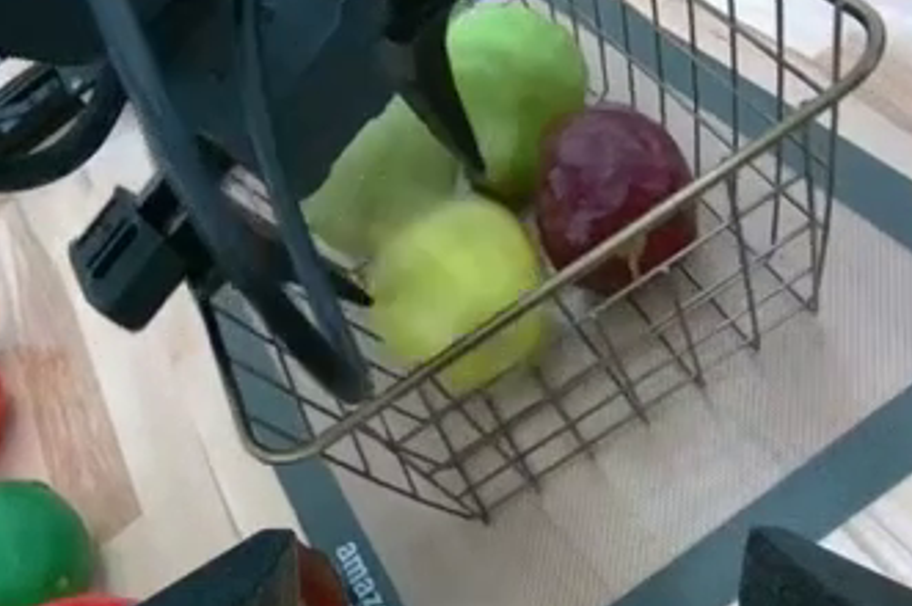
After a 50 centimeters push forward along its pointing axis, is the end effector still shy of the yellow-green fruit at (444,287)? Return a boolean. false
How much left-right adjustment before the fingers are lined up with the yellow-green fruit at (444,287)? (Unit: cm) 1.2 centimeters left
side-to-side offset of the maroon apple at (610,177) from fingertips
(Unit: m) 0.052 meters right
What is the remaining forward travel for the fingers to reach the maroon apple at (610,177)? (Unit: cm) ~26.5 centimeters
